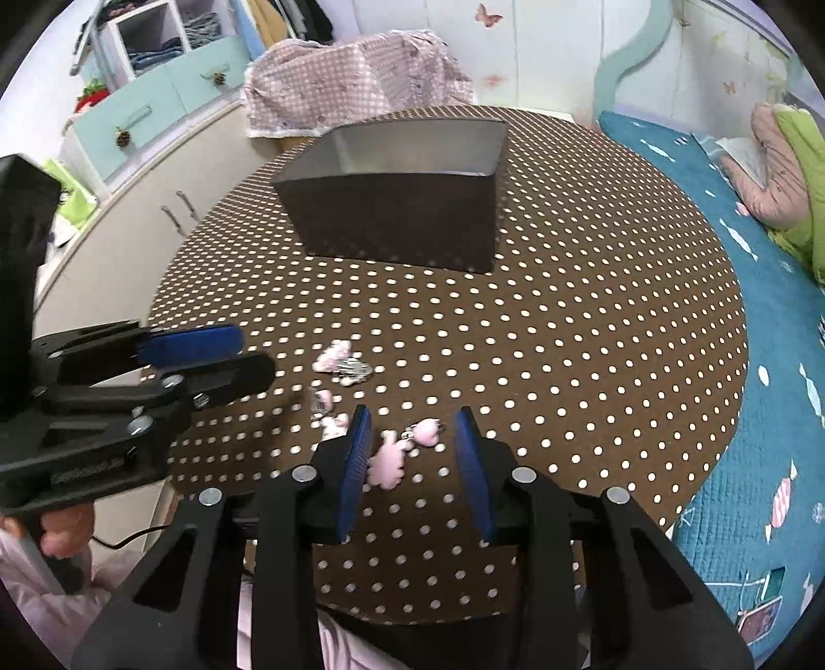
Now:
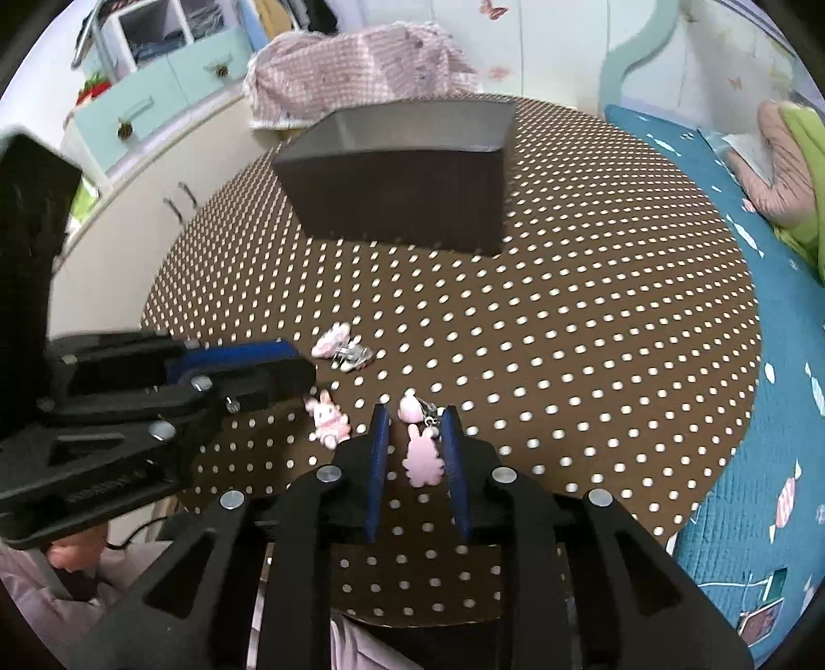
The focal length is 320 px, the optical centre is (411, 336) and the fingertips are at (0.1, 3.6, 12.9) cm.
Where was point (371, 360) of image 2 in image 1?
[371, 375]
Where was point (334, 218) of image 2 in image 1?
[332, 236]
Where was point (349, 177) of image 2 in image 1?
[347, 198]
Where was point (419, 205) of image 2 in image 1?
[415, 226]
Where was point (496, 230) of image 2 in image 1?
[489, 248]
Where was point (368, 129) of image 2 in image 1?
[365, 150]
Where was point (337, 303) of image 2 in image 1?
[337, 320]
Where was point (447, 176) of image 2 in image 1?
[441, 199]
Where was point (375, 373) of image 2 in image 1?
[374, 387]
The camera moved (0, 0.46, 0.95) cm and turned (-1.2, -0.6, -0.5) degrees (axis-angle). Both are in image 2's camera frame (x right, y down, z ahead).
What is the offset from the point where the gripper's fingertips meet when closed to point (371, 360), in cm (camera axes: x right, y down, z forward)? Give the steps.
In image 1: (371, 375)
Lens distortion: small
Without the rotation = (371, 375) rotated by (1.2, 0.6, 0.5) degrees = (374, 368)
Disparity in y = 368 - 360 = 8 px, too small to triangulate
Depth by eye ≈ 15.4 cm
Right of the camera = (x - centre x) × depth / focal length = (371 - 411) × 15.4 / 320 = -1.9 cm
Down from the camera = (y - centre y) × depth / focal length = (360 - 336) × 15.4 / 320 = 1.2 cm
From the fingertips = (right, down, depth) - fingertips = (-1.9, 1.2, 15.4) - (0.1, 3.6, 12.9) = (-2.0, -2.4, 2.5) cm
Between the fingers? no
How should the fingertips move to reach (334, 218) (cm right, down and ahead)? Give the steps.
In image 1: (332, 236)
Lens distortion: too large to triangulate
Depth by eye ≈ 19.1 cm
Right of the camera ≈ -5.0 cm
Down from the camera ≈ -7.6 cm
From the fingertips = (right, down, depth) - fingertips = (-5.0, -7.6, 19.1) - (0.1, 3.6, 12.9) = (-5.1, -11.2, 6.2) cm
Between the fingers? no
